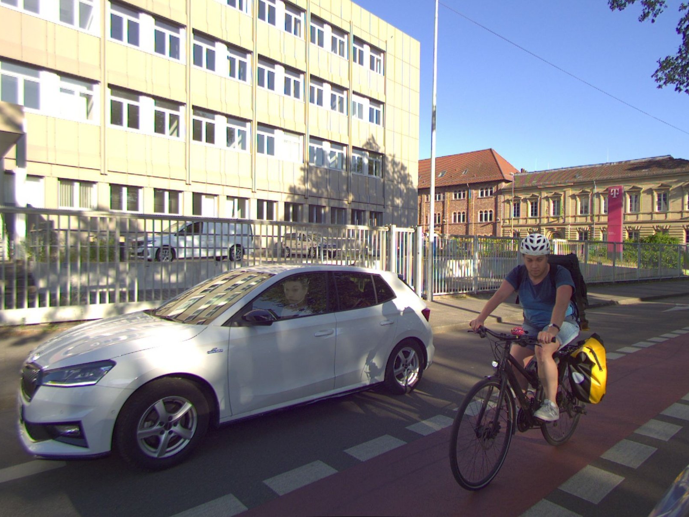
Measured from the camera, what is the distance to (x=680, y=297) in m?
15.3

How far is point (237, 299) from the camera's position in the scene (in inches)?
151

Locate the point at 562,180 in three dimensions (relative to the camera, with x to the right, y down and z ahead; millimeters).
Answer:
(28214, -9674, 54449)

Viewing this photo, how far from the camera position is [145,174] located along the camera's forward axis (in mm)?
25268

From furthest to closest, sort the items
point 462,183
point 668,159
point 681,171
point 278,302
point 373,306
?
point 462,183 → point 668,159 → point 681,171 → point 278,302 → point 373,306

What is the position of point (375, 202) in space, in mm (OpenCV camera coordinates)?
(2849, -4941, 39012)

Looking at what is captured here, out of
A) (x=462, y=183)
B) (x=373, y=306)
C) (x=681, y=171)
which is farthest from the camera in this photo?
(x=462, y=183)

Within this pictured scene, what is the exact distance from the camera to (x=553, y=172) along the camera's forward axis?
58599 millimetres

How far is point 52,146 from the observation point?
2221 cm

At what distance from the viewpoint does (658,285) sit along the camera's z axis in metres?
18.7

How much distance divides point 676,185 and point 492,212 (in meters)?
25.5

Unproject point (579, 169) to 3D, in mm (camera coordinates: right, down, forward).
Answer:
(31412, -11390, 56112)

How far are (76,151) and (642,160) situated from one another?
193 feet

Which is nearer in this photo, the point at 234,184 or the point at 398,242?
the point at 398,242

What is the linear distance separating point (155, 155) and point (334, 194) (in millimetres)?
14301

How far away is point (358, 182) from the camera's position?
123 ft

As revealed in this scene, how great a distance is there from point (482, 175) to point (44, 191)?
5519 centimetres

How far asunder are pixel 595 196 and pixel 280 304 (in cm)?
5755

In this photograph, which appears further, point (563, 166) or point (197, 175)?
point (563, 166)

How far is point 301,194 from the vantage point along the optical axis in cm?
3308

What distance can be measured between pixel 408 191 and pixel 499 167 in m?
27.0

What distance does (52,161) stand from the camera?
72.7 ft
